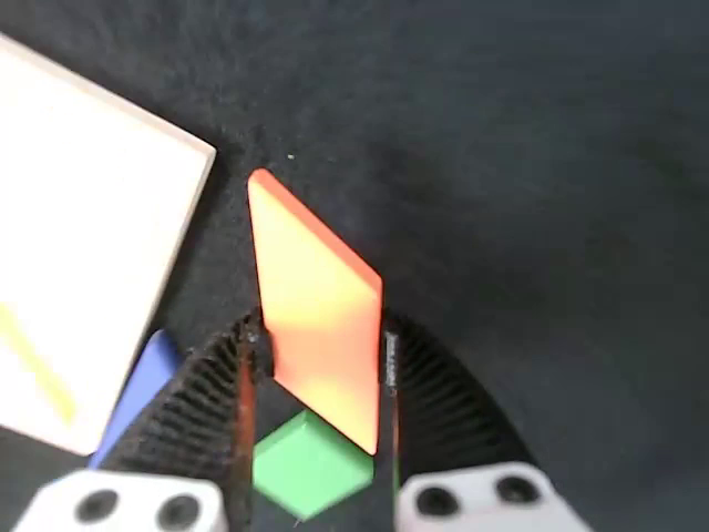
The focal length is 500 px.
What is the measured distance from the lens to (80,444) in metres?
0.181

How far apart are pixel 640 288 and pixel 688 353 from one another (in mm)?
34

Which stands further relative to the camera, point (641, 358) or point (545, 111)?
point (641, 358)

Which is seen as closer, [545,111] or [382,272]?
[545,111]

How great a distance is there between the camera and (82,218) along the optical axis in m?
0.147

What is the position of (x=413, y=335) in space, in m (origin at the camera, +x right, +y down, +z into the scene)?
(0.016, 0.018, 0.121)

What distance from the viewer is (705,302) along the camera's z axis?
0.525ft

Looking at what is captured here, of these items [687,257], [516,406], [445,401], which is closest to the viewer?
[445,401]

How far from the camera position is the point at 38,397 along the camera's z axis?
17.3cm

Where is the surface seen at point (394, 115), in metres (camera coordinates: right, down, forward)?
(0.012, -0.038, 0.134)

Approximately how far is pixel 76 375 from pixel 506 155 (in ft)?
0.504

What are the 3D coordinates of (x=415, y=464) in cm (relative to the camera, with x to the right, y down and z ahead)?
(1.1, 3.4, 8.3)

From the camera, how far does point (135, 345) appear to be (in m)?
0.163

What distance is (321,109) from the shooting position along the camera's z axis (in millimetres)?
133

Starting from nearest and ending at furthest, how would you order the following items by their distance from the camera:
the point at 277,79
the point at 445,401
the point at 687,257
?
the point at 445,401
the point at 277,79
the point at 687,257

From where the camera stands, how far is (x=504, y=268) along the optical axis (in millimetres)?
154

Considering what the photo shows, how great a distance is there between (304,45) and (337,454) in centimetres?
13.4

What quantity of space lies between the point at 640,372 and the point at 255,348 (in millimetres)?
134

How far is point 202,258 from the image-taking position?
15.4 centimetres

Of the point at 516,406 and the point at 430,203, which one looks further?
the point at 516,406

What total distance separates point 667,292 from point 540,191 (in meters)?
0.056

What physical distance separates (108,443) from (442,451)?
0.146 metres

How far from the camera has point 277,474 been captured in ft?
0.601
